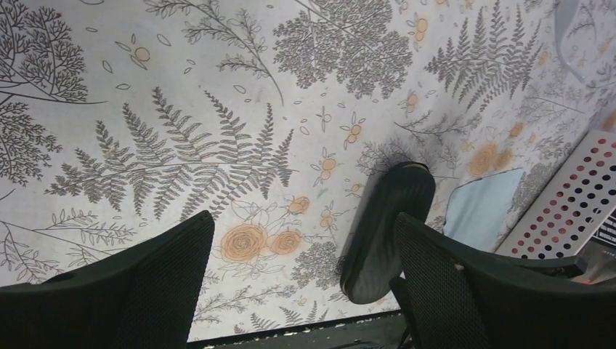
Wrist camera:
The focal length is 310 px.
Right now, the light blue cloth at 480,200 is 34.2 cm from the gripper tips.
